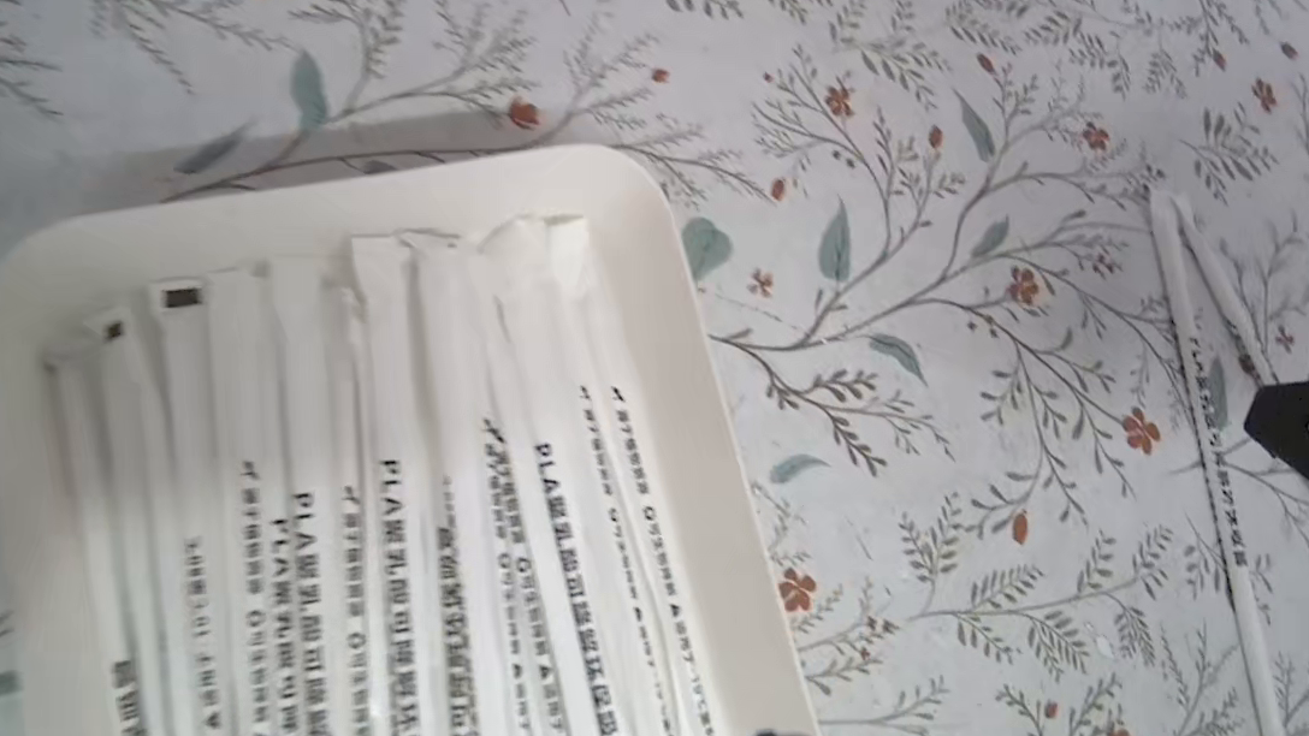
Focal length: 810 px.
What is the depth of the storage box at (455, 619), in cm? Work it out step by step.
Physical span: about 19.0 cm
Endpoints: (21, 684), (772, 573)
Span in the image = sqrt((772 - 21)^2 + (684 - 573)^2) = 759 px
Distance = focal length * physical span / span in the image = 810 * 19.0 / 759 = 20.3 cm
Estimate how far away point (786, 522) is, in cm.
28.0
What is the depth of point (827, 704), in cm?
26.8
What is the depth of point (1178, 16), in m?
0.415
